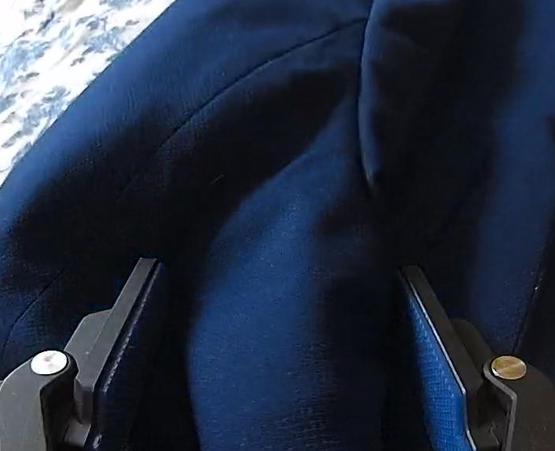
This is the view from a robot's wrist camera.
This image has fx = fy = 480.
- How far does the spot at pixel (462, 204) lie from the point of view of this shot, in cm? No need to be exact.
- approx. 14 centimeters
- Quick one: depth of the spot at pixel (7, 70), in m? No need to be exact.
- approx. 0.31 meters
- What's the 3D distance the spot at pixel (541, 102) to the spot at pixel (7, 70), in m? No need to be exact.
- approx. 0.35 meters
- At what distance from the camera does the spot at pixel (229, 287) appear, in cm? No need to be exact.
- approx. 12 centimeters
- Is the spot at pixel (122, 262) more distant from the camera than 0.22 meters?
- no
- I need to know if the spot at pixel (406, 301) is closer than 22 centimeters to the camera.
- yes
